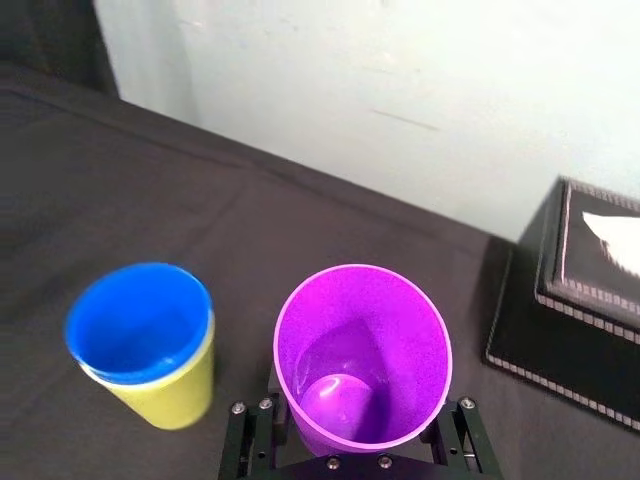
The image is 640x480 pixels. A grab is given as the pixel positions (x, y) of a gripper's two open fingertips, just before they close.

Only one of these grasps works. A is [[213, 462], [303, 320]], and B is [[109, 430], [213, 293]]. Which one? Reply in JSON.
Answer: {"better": "B", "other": "misses"}

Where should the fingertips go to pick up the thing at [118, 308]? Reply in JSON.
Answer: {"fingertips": [[65, 387], [229, 310]]}

